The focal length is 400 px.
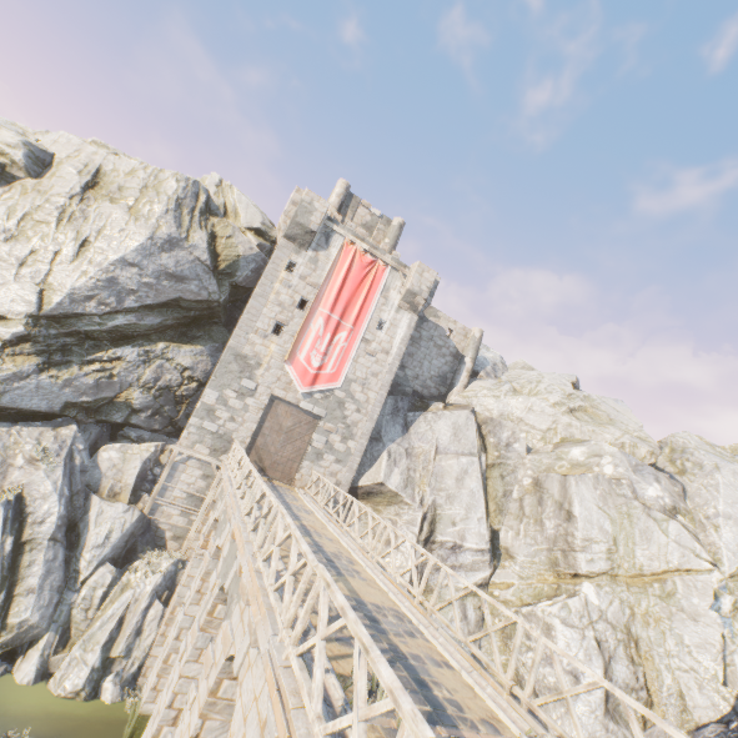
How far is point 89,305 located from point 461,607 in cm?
2243

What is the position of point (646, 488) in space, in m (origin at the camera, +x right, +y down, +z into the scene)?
(14.56, 6.30, 20.75)

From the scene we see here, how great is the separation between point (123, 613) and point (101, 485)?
5439 mm

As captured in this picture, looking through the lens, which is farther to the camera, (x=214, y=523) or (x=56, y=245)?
(x=56, y=245)

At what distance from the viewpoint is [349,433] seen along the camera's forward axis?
73.1ft

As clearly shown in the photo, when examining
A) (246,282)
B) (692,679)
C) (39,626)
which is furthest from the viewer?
(246,282)

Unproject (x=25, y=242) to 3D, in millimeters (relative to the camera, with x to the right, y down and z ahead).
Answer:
(-15041, -5517, 17737)

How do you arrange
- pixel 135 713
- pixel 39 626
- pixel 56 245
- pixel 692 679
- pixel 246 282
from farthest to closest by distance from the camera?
pixel 246 282 > pixel 56 245 > pixel 692 679 > pixel 39 626 > pixel 135 713

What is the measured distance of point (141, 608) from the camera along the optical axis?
51.2 ft

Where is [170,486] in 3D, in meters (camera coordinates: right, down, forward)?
(-9.29, 5.51, 18.78)

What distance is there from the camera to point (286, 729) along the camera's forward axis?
4.29 metres

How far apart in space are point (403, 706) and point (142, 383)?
19.8 meters

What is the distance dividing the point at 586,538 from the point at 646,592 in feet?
9.86

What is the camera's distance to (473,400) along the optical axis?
90.6 feet

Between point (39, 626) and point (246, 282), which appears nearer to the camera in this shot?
point (39, 626)

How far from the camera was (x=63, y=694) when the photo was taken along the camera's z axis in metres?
13.5

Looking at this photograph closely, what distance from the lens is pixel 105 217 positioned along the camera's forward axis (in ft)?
62.4

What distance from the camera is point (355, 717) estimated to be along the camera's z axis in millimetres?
3523

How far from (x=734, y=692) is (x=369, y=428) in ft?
58.9

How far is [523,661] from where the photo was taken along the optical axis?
1755cm

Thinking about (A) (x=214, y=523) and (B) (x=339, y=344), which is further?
(B) (x=339, y=344)

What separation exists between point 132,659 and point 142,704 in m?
3.19

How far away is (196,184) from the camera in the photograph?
71.1ft
